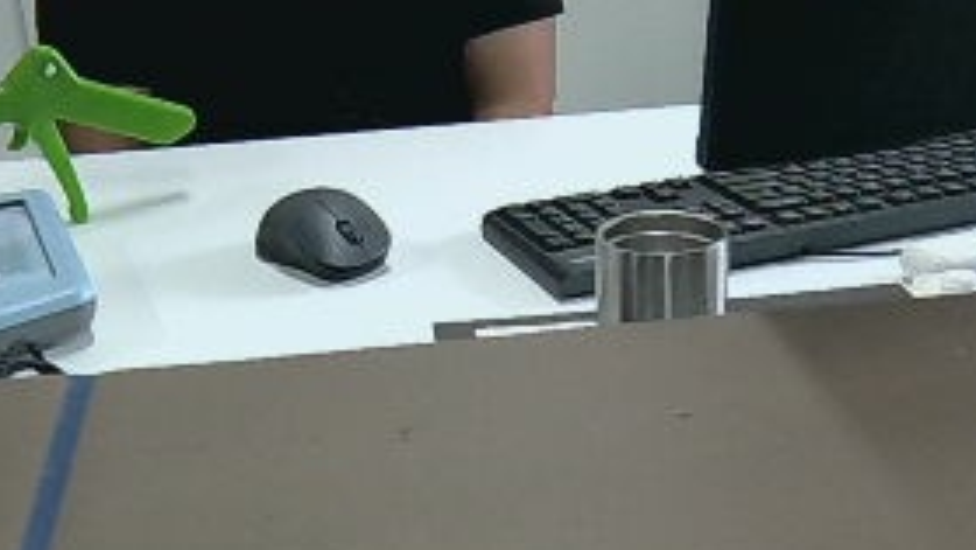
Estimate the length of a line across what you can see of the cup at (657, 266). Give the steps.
Actual span ≈ 5.5 cm
Opposite edges: (596, 266), (725, 266)
Span in pixels = 725 - 596 = 129 px
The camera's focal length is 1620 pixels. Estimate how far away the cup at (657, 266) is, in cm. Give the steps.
Distance from the camera = focal length * actual span / span in pixels = 1620 * 5.5 / 129 = 69.1 cm
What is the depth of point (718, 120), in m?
0.701
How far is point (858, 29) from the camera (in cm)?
70.1
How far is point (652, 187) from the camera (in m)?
1.081
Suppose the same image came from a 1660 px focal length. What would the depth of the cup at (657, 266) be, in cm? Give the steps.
Distance from the camera = focal length * actual span / span in pixels = 1660 * 5.5 / 129 = 70.8 cm
